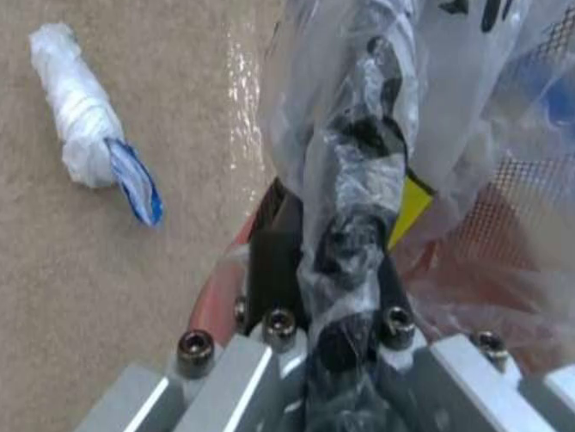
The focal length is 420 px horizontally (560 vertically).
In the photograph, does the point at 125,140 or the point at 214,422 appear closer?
the point at 214,422

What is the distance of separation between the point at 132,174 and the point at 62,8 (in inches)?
7.67

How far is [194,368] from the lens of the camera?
9.2cm

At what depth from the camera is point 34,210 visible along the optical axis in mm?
411

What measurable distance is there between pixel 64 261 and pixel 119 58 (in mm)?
189

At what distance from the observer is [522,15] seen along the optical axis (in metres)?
0.111

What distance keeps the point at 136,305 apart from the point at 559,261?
360mm

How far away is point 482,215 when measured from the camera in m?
0.194

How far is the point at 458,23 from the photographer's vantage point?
0.351 ft

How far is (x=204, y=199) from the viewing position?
1.560 feet

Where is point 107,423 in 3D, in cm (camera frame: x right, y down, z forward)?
(-3.2, 2.8, 7.4)

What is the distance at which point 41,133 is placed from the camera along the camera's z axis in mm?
433

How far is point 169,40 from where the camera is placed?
51.6 cm

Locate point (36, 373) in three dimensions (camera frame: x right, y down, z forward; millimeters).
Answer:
(-227, 107, 374)

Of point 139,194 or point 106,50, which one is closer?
point 139,194

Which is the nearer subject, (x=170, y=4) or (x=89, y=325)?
(x=89, y=325)

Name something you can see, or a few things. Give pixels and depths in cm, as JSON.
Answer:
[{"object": "rolled white-and-blue wad", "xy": [88, 123], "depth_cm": 40.1}]

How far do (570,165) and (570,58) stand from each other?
0.036 meters
